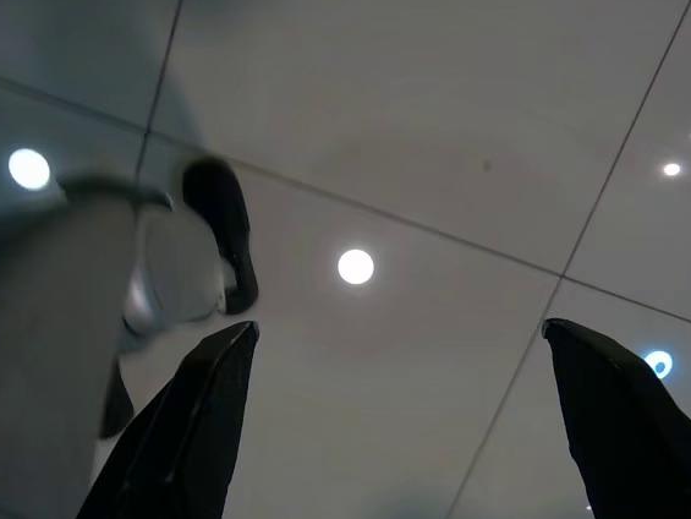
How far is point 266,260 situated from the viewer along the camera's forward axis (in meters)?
0.642

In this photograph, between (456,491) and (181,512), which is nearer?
(181,512)

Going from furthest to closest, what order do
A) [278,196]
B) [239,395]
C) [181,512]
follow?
[278,196] > [239,395] > [181,512]

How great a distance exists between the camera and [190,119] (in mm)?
590

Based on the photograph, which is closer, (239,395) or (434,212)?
(239,395)

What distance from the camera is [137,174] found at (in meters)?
0.594

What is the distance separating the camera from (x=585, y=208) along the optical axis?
0.665 m

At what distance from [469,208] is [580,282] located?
20.1 centimetres

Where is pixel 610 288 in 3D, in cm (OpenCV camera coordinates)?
(37.8, 4.1, 69.2)

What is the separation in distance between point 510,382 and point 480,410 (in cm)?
6.2

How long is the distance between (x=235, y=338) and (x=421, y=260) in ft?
1.902

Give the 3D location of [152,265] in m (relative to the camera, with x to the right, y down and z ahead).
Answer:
(-0.104, 0.003, 0.270)

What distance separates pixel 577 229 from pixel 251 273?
0.444 metres

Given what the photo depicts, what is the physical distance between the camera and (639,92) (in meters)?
0.642

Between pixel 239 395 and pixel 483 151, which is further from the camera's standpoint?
pixel 483 151

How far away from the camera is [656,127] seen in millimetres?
653

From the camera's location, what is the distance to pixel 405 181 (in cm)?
63.0

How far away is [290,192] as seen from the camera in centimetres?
62.4

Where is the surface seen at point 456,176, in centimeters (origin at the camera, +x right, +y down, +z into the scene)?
(14.4, -10.6, 63.6)

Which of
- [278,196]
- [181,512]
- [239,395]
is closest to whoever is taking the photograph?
[181,512]

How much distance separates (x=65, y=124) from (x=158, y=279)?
0.413 meters

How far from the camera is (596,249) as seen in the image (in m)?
0.679

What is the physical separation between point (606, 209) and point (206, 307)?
54.2 cm
